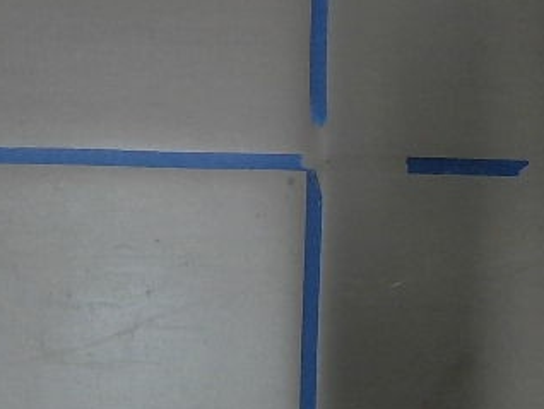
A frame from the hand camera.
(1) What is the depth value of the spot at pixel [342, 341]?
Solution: 49.8cm
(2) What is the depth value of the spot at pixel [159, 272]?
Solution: 49.7cm
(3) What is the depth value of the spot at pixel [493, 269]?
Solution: 49.0cm
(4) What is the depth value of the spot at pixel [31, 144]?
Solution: 49.1cm
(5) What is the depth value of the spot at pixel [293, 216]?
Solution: 49.0cm
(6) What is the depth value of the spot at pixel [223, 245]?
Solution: 49.4cm
